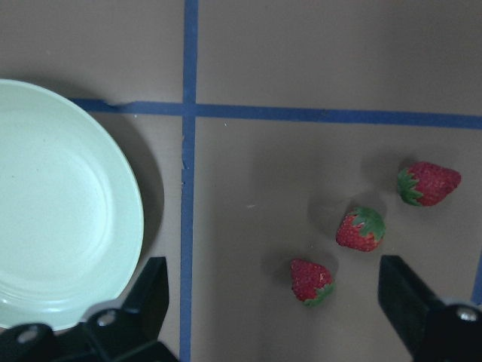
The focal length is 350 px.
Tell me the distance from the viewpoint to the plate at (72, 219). approximately 27.7 cm
